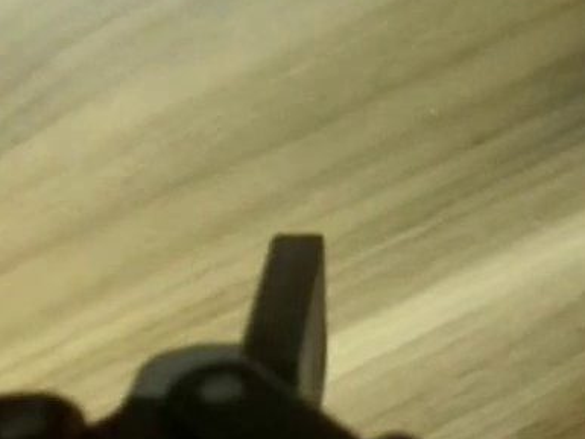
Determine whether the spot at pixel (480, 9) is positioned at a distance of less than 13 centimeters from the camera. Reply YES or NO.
NO
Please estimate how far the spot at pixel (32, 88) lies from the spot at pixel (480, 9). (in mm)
About 97 millimeters apart.
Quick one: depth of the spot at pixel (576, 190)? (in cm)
It's about 23.5 centimeters away.
